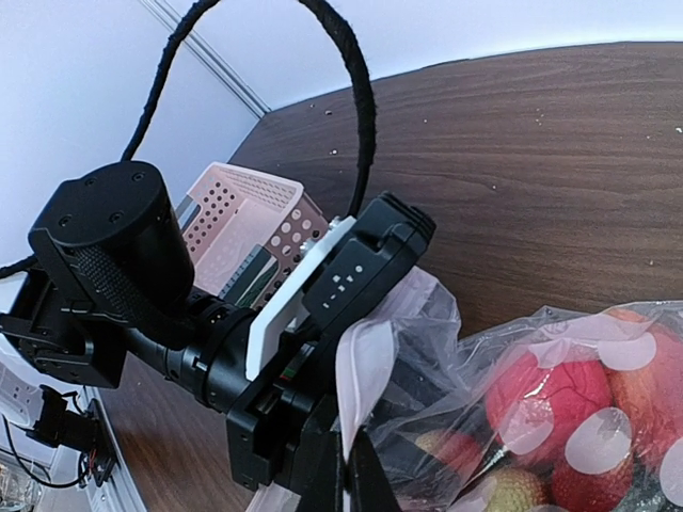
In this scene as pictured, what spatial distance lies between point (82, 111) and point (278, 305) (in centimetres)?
72.7

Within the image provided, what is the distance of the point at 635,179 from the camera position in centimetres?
21.2

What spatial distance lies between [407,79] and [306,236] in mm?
327

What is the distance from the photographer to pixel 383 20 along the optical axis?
18.44 inches

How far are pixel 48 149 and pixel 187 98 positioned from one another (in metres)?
0.333

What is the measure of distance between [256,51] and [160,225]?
672 millimetres

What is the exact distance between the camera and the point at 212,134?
2.552 feet

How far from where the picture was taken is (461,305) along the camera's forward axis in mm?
253

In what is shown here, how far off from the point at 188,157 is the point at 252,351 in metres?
0.731

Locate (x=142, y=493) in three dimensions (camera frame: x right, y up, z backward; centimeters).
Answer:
(-25.0, -29.3, -32.7)

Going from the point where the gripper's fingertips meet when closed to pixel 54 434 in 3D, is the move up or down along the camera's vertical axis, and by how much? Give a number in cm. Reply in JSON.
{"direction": "down", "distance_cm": 21.5}

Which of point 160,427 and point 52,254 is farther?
point 160,427

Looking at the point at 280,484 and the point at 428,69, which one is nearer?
the point at 280,484

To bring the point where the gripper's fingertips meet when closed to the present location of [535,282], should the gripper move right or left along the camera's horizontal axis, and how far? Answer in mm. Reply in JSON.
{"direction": "right", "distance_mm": 128}

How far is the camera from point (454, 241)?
289mm

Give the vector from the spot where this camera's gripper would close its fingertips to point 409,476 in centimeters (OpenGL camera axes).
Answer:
(2.7, -4.9, -5.3)

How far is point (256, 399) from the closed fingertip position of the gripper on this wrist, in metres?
0.051

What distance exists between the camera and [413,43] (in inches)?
18.82

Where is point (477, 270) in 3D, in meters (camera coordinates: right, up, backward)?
(0.098, -0.012, -0.260)

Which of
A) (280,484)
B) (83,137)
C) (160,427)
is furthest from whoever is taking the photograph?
(83,137)

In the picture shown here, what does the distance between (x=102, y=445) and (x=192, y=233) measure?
37.1cm

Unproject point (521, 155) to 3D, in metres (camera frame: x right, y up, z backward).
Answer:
(0.158, 0.089, -0.293)

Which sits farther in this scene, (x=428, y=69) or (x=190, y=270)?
(x=428, y=69)

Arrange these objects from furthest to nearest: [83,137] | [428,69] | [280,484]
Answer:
[83,137], [428,69], [280,484]

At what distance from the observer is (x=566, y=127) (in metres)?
0.277

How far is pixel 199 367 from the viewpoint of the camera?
156 millimetres

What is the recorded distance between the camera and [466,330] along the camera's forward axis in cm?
23.8
